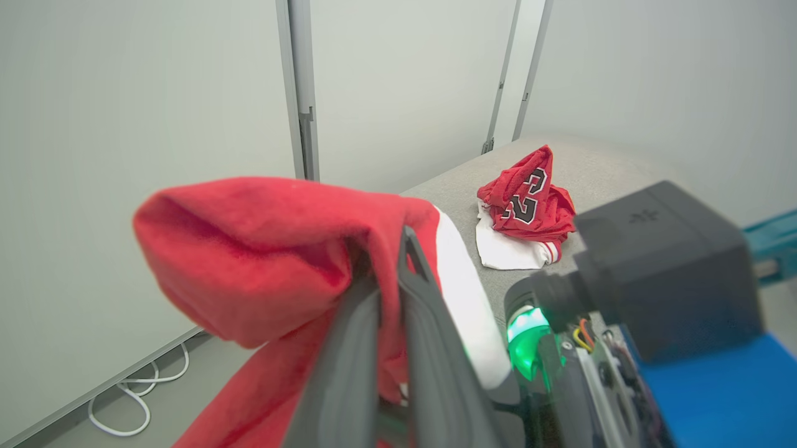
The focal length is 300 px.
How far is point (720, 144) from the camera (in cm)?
95.9
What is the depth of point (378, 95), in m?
0.859
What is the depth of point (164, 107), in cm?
48.1
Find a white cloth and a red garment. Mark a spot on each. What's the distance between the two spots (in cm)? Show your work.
White cloth: pixel (507, 254), depth ≈ 47.7 cm
Red garment: pixel (532, 210), depth ≈ 46.9 cm
Difference across the image ≈ 7.7 cm
Depth difference = 47.7 − 46.9 = 0.8 cm
Distance = √(difference across the image² + depth difference²) = √(7.7² + 0.8²) = 7.7 cm
